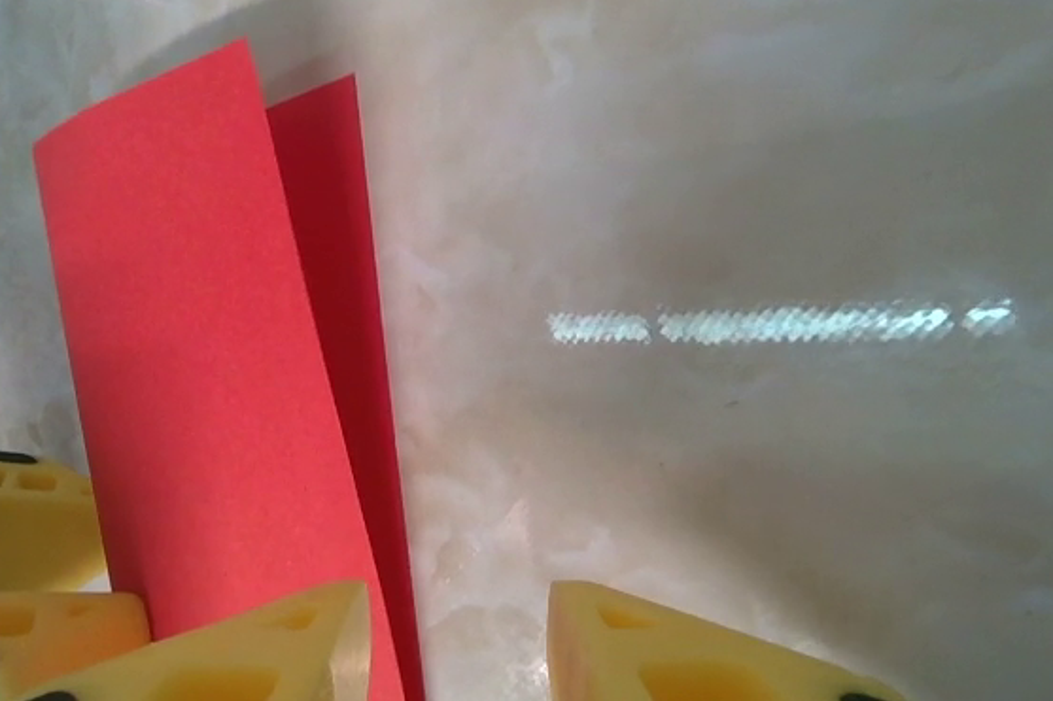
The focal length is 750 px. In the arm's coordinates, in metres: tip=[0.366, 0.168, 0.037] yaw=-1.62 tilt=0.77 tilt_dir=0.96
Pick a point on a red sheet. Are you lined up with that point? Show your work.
Red sheet: at (231, 507)
Spot straight below the gripper: (577, 551)
Error right in the image ≈ -0.070 m
Error up in the image ≈ -0.002 m
Image right, in the arm's axes = (cos(yaw), sin(yaw)) = (cos(-1.62), sin(-1.62)) = (-0.049, -0.999)
Image up, in the arm's axes = (-sin(yaw), cos(yaw)) = (0.999, -0.049)
Move = error right * image right + error up * image up = -0.070 * (-0.049, -0.999) + (-0.002) * (0.999, -0.049) = (0.001, 0.070) m
Target = tip + move = (0.366, 0.168) + (0.001, 0.070) = (0.367, 0.238) m
Distance to move = sqrt(0.001^2 + 0.070^2) = 0.070 m
Lined up (within 0.02 m)? 0.070 >= 0.02, so no
